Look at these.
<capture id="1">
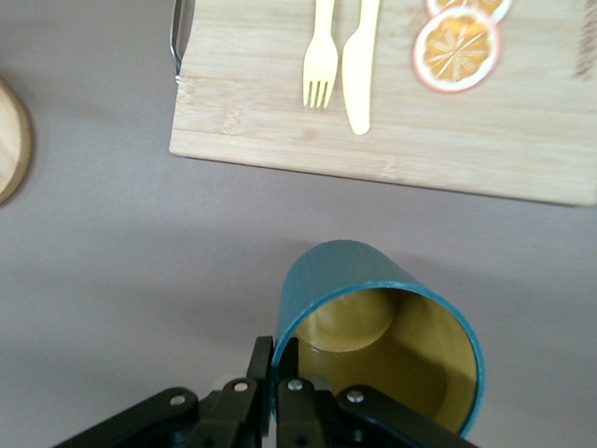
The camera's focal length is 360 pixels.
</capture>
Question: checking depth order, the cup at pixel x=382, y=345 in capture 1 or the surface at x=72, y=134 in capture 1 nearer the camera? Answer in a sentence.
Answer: The cup at pixel x=382, y=345 in capture 1 is in front.

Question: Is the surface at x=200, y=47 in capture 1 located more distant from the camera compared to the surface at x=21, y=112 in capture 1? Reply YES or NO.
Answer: NO

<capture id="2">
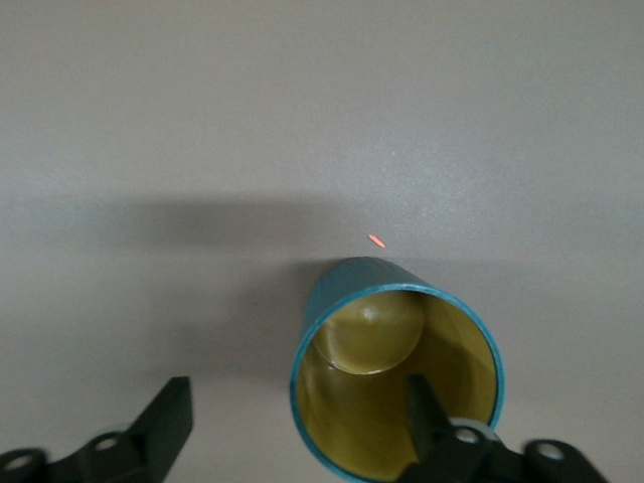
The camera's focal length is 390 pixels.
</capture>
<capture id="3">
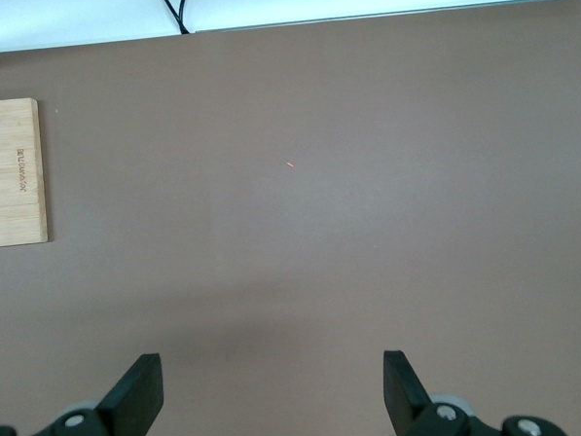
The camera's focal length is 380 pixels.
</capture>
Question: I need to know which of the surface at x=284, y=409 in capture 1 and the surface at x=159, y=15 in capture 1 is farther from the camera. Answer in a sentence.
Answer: That would be the surface at x=159, y=15 in capture 1.

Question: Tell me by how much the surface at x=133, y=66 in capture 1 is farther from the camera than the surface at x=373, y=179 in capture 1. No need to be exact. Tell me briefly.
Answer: Close to 5cm.

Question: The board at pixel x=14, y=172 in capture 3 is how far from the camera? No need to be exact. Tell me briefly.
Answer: Somewhere near 62cm.

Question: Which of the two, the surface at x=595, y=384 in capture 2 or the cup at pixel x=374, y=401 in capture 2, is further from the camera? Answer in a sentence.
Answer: The surface at x=595, y=384 in capture 2 sits farther back.

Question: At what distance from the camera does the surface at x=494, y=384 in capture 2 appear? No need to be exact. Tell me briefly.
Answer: About 15cm from the camera.

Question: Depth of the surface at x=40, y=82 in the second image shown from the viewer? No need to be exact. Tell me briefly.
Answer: 23cm from the camera.

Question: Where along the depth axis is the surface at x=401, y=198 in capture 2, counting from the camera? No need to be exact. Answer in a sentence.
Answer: Its depth is about 24cm.

